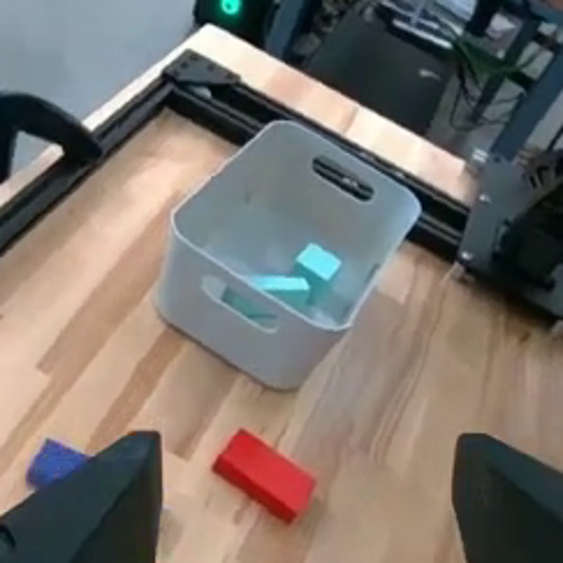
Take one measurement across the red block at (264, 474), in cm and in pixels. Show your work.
Real span ≈ 6.1 cm
Endpoints: (227, 447), (308, 507)
Apparent span = √((308 − 227)² + (507 − 447)²) = 101 px
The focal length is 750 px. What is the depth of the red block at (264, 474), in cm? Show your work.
Depth = focal length × real span ÷ apparent span = 750 × 6.1 ÷ 101 = 45.3 cm
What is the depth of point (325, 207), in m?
0.63
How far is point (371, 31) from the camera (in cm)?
249.5
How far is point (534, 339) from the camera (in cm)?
67.0
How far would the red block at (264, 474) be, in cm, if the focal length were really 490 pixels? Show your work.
Depth = focal length × real span ÷ apparent span = 490 × 6.1 ÷ 101 = 29.6 cm
